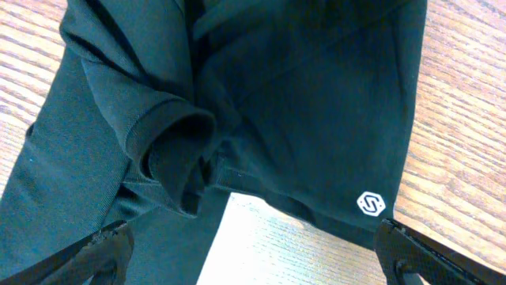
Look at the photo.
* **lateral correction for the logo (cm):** 9 right
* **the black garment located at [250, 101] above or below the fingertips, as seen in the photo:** above
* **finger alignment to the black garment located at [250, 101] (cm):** 0 left and 2 up
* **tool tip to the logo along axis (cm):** 8
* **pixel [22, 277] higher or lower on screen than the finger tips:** lower
